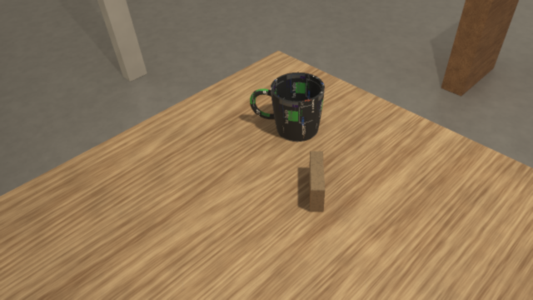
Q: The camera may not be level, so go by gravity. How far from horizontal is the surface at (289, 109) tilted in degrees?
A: 87 deg.
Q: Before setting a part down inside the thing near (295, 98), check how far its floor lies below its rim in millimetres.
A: 83 mm.
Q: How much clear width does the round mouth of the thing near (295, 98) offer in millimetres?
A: 78 mm.
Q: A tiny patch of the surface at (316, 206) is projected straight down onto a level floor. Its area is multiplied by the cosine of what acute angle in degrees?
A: 90 deg.
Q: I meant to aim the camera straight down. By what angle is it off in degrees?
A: 48 deg.
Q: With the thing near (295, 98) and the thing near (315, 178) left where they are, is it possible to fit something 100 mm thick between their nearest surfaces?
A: No.
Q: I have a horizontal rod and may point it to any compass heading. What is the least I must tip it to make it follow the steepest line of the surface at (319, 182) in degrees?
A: 1 deg.
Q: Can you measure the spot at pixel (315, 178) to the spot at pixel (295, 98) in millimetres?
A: 202 mm.
